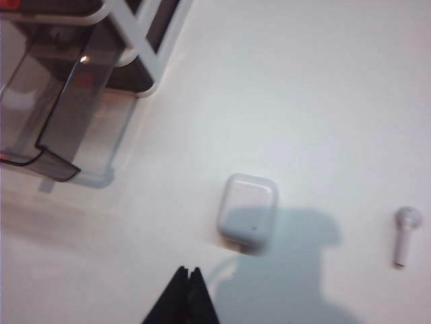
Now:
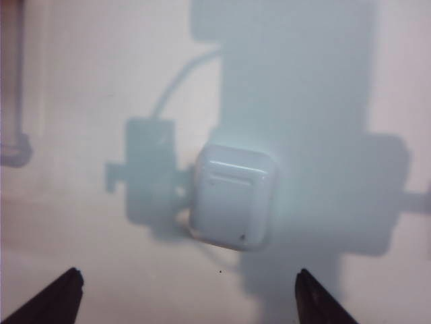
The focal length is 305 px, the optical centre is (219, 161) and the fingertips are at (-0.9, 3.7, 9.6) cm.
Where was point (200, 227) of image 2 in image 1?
[226, 220]
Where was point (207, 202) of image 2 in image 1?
[233, 203]
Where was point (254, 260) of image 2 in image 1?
[260, 262]
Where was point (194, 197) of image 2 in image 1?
[223, 202]
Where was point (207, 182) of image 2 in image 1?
[233, 190]
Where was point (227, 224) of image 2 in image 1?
[245, 218]
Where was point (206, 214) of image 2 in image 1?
[231, 211]
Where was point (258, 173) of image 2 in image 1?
[265, 189]
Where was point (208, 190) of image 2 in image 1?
[233, 196]
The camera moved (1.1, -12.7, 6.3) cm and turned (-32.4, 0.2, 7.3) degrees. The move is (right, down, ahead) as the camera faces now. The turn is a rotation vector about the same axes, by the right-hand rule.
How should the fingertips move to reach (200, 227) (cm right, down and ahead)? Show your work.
In image 1: (226, 220)
Lens distortion: small
Corrected for the turn = (226, 220) rotated by (32.4, -0.2, -7.3) degrees = (221, 40)
Parallax in y = 40 - 227 = -187 px
Pixels from centre = 40 - 161 = -121 px
Depth = (focal length * move down - pixels from centre * move ahead) / parallax = (305 * (-12.7) - (-121) * 6.3) / (-187) = (-3873.5 - (-762.3)) / (-187) = -3111.2 / (-187) = 16.6 cm
Right of the camera = (x - centre x) * depth / focal length = (200 - 219) * 16.6 / 305 = -1.0 cm
Down from the camera = (y - centre y) * depth / focal length = (227 - 161) * 16.6 / 305 = 3.6 cm
From the fingertips = (right, down, depth) - fingertips = (-1.0, 3.6, 16.6) - (-0.9, 3.7, 9.6) = (-0.1, -0.1, 7.0) cm
If I closed now, would that point be between the fingertips? no
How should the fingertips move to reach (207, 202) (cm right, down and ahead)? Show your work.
In image 1: (233, 203)
Lens distortion: small
Corrected for the turn = (233, 203) rotated by (32.4, -0.2, -7.3) degrees = (227, 20)
Parallax in y = 20 - 202 = -182 px
Pixels from centre = 20 - 161 = -141 px
Depth = (focal length * move down - pixels from centre * move ahead) / parallax = (305 * (-12.7) - (-141) * 6.3) / (-182) = (-3873.5 - (-888.3)) / (-182) = -2985.2 / (-182) = 16.4 cm
Right of the camera = (x - centre x) * depth / focal length = (207 - 219) * 16.4 / 305 = -0.6 cm
Down from the camera = (y - centre y) * depth / focal length = (202 - 161) * 16.4 / 305 = 2.2 cm
From the fingertips = (right, down, depth) - fingertips = (-0.6, 2.2, 16.4) - (-0.9, 3.7, 9.6) = (0.3, -1.5, 6.8) cm
If I closed now, would that point be between the fingertips? no
